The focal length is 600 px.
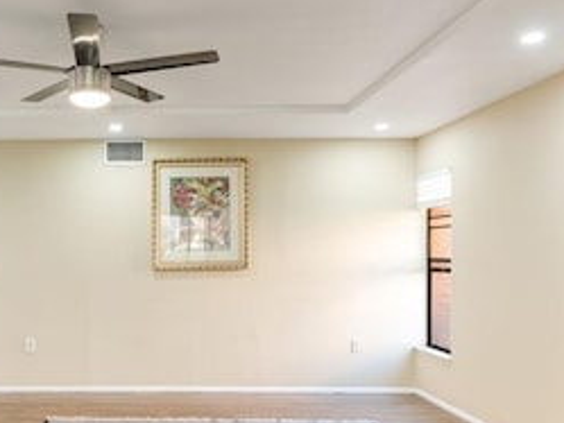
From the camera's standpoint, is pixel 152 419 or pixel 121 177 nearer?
pixel 152 419

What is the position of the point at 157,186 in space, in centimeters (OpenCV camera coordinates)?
(-119, -22, 556)

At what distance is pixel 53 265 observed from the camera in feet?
17.4

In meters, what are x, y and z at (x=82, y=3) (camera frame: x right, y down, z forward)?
(-0.90, -0.92, 2.62)

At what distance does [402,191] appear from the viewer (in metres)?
6.04

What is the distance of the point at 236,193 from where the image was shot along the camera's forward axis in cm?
572

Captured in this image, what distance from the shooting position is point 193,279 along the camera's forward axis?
561 centimetres

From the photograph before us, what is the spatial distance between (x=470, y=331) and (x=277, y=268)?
5.52ft

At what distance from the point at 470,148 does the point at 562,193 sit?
1.18 metres

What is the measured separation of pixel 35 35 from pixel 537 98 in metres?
3.10

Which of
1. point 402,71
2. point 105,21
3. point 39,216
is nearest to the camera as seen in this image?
point 105,21

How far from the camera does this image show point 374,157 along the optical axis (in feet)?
19.7

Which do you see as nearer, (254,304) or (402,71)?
(402,71)

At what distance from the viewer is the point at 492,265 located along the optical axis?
477 centimetres

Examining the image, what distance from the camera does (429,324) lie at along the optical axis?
19.6 ft

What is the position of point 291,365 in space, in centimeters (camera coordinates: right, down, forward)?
(4, 145, 570)

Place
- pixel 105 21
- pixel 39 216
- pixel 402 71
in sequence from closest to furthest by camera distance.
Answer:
pixel 105 21 → pixel 402 71 → pixel 39 216

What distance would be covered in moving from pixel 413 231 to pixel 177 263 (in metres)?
2.21

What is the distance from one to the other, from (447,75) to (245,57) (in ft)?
4.14

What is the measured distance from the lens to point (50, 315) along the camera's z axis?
17.3ft

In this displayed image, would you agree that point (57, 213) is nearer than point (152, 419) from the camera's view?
No

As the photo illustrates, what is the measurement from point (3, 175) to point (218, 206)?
6.71ft

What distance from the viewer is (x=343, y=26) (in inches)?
126
